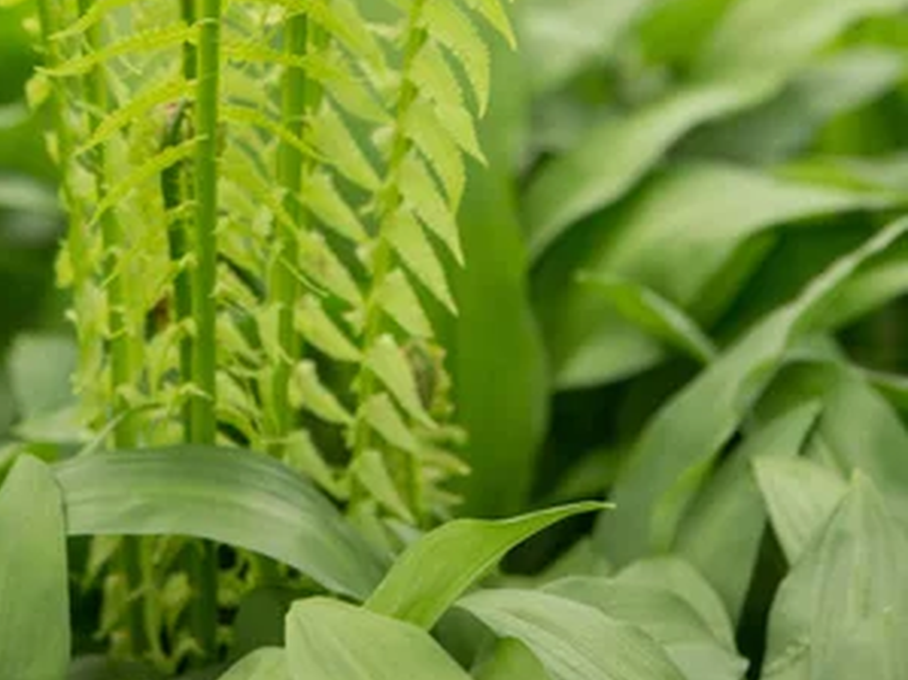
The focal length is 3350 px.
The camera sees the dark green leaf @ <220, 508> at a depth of 43 inches.
